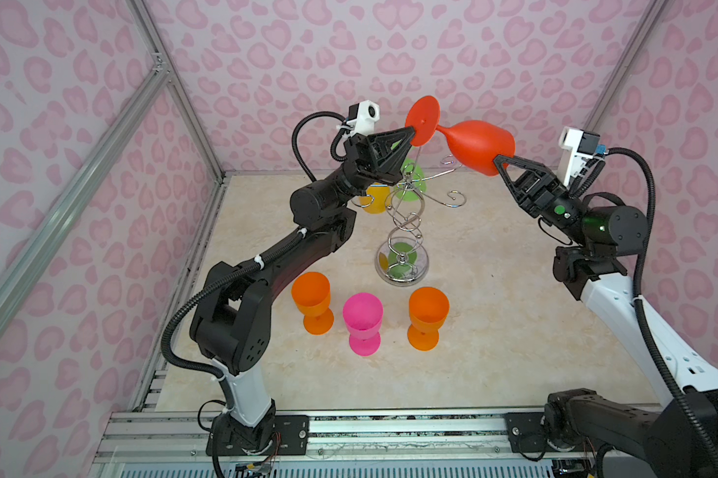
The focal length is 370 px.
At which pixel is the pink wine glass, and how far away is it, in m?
(364, 324), 0.730 m
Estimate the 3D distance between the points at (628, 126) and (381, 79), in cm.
68.3
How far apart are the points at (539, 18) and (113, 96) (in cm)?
99.5
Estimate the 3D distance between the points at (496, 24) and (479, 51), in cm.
7.2
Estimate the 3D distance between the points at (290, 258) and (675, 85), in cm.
93.8
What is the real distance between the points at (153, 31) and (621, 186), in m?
1.277
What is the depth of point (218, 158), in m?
1.214
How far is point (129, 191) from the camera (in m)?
0.856
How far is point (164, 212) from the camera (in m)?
0.985
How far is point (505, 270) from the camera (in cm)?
99.7
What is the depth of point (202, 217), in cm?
117.5
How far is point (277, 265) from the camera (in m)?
0.527
